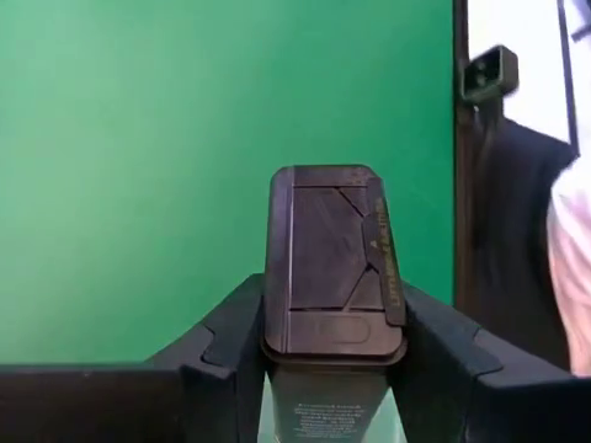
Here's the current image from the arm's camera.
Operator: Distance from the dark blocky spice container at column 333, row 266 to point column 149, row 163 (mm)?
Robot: 220 mm.
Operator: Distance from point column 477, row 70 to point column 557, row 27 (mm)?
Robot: 243 mm.
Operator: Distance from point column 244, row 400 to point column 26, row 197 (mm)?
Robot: 227 mm.
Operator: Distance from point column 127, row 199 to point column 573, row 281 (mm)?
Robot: 420 mm.
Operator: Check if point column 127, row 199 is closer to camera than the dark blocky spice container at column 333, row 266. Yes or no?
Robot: No.
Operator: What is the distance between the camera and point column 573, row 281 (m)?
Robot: 0.406 m.
